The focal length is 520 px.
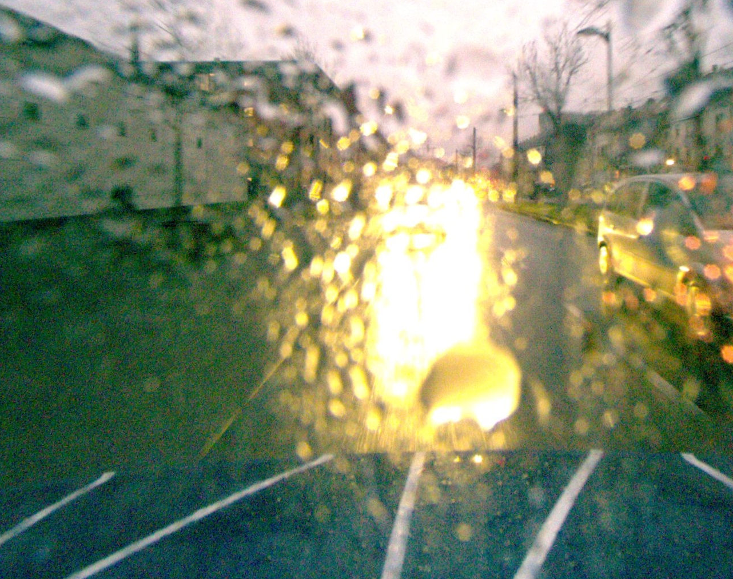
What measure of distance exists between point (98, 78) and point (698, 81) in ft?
64.5

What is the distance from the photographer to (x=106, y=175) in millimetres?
20432

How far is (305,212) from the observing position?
80.7 feet

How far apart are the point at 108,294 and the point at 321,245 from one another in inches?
259

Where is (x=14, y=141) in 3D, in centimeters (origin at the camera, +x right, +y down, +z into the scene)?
(-1025, -445, 1598)

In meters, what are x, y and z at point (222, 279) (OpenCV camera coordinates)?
(-2.40, -0.23, 9.41)

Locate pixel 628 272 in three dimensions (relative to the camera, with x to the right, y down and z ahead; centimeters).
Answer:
(332, -21, 631)

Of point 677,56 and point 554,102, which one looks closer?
point 677,56

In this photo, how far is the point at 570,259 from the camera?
10696 mm

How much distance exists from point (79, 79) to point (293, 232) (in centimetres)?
942

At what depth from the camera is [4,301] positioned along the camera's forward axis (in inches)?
305

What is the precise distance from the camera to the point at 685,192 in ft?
19.3

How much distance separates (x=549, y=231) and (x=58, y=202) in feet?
53.2

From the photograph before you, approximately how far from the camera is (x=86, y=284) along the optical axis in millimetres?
8999

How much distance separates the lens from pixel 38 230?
681 inches

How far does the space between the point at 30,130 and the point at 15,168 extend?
1.34 meters

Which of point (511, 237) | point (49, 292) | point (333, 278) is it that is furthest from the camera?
point (511, 237)

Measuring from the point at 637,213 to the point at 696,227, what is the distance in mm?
963

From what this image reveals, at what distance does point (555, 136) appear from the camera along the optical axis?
2195 centimetres

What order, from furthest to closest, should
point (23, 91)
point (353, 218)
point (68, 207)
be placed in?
point (353, 218) > point (68, 207) > point (23, 91)

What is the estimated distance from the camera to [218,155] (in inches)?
1190

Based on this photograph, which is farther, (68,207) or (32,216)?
(68,207)

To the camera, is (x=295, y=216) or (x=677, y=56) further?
(x=295, y=216)
